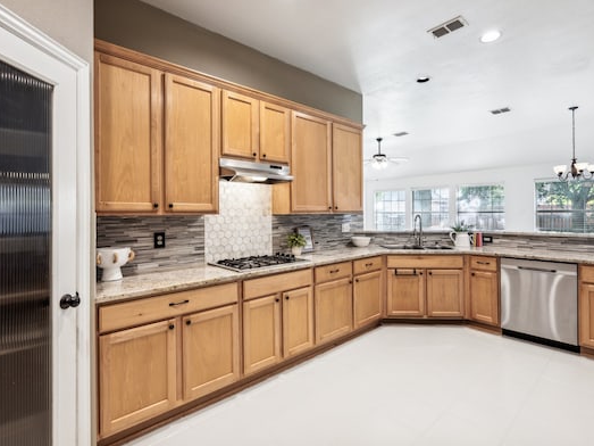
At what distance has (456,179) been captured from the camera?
8.33 metres

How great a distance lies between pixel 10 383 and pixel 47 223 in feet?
2.26

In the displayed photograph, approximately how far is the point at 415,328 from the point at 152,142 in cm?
336

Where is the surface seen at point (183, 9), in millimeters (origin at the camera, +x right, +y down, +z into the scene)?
(-851, -1598, 2447)

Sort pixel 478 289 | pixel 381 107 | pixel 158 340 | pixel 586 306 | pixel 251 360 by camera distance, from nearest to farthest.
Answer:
1. pixel 158 340
2. pixel 251 360
3. pixel 586 306
4. pixel 478 289
5. pixel 381 107

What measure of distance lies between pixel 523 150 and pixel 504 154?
1.14 ft

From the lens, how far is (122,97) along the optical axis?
213 centimetres

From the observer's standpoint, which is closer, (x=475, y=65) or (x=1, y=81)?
(x=1, y=81)

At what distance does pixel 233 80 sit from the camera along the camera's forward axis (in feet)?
9.57

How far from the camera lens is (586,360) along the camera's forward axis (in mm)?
3029

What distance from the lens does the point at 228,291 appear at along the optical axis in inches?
93.1

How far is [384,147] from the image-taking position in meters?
7.82

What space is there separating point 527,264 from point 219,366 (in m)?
3.15

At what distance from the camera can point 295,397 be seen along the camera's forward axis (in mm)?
2420

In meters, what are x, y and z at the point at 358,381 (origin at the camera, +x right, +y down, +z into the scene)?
(0.48, 1.25, 2.65)

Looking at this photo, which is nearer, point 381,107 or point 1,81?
point 1,81

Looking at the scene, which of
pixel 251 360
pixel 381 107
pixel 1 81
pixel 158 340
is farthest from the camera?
pixel 381 107

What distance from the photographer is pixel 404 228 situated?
935cm

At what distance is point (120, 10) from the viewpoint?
2269 millimetres

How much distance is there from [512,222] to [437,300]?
492 cm

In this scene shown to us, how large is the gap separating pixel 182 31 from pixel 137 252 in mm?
1754

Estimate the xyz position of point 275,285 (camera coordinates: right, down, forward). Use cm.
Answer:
(-17, 49, 267)
